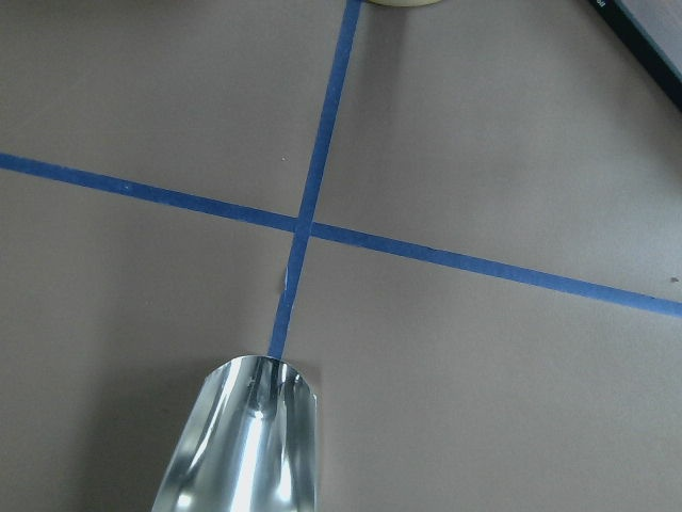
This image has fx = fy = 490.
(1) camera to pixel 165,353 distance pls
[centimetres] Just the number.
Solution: 32.5
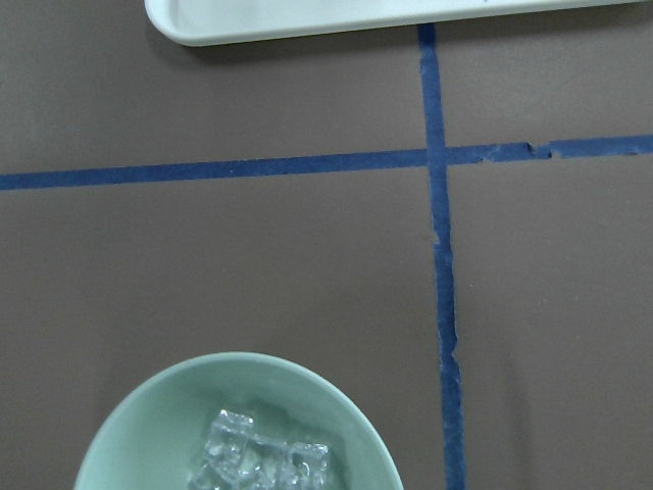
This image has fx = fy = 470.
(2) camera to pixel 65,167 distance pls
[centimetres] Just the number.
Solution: 28.3
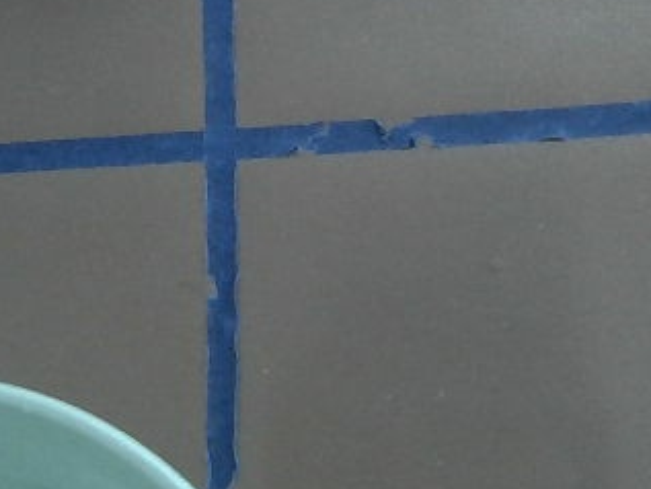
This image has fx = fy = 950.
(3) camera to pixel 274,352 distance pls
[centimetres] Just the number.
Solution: 28.0
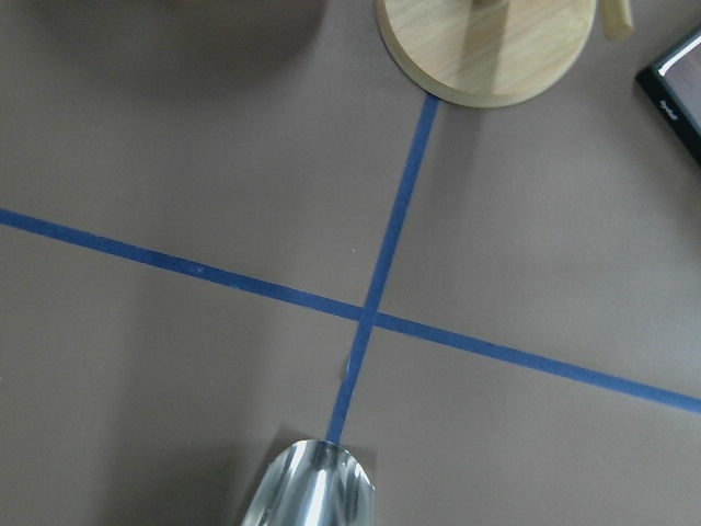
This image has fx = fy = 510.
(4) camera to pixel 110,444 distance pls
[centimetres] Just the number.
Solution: 33.8
